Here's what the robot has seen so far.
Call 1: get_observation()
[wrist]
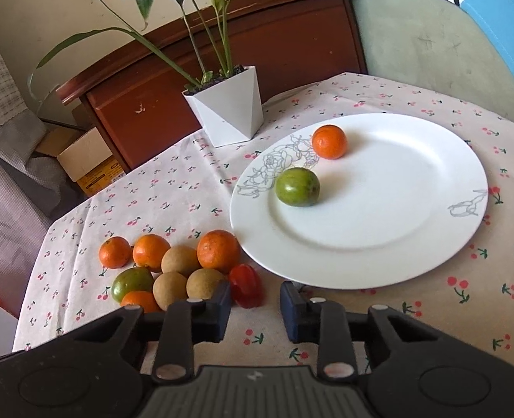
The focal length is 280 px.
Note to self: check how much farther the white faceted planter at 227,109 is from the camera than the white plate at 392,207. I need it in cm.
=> About 14.0 centimeters.
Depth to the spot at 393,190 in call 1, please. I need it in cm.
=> About 19.3 centimeters.
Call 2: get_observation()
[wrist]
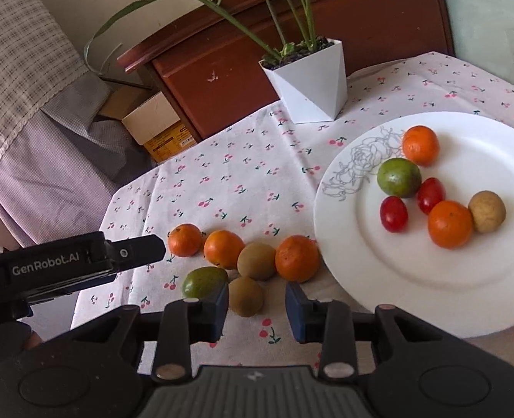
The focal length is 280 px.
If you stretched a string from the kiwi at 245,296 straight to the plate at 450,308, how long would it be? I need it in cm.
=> About 12.4 centimeters.
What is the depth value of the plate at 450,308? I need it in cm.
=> About 12.0 centimeters.
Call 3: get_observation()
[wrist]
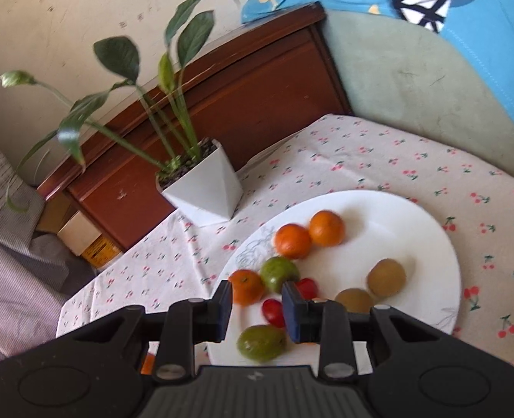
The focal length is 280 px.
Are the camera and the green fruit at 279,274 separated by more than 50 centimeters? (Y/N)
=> N.
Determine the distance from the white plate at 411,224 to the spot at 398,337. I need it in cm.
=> About 15.9 centimeters.
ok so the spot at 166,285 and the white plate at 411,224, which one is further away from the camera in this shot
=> The spot at 166,285.
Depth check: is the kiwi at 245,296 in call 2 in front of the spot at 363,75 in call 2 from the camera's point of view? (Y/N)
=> Y.
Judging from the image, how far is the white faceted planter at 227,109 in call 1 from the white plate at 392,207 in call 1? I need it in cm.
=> About 22.2 centimeters.
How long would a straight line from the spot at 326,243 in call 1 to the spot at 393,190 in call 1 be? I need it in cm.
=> About 6.7 centimeters.
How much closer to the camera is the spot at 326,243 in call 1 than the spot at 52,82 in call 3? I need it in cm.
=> 38.6 centimeters.
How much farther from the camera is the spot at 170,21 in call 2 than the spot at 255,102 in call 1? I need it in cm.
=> 26.7 centimeters.
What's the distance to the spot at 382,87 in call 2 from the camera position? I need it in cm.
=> About 31.8 centimeters.
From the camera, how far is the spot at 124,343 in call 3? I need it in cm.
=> About 6.3 centimeters.
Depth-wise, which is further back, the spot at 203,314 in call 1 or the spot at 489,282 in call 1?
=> The spot at 489,282 in call 1.
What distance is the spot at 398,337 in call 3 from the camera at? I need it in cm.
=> About 6.5 centimeters.
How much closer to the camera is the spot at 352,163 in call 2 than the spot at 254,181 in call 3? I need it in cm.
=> 17.0 centimeters.
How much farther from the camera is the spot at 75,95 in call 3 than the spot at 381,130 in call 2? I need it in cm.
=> 37.6 centimeters.
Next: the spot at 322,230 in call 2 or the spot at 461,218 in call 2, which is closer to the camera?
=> The spot at 461,218 in call 2.
